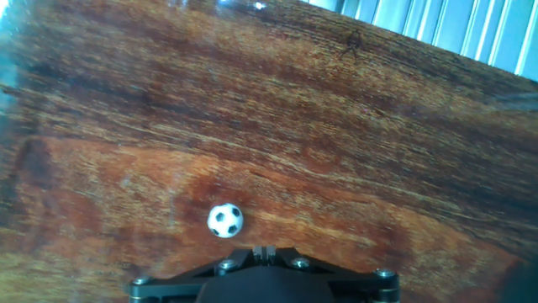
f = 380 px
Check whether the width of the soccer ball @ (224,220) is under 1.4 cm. no
